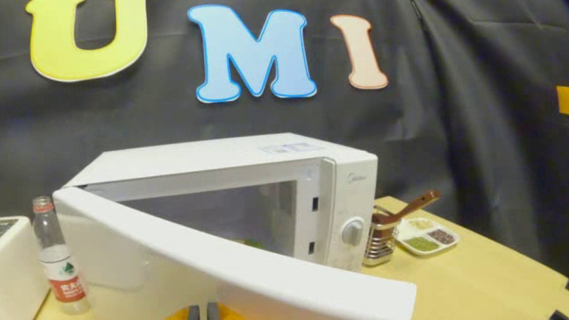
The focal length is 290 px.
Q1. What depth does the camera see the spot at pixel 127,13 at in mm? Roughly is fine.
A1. 556 millimetres

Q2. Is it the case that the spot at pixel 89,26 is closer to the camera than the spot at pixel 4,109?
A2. No

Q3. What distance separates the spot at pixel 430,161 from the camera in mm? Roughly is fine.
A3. 1102 millimetres

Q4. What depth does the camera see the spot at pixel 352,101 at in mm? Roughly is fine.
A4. 922 millimetres

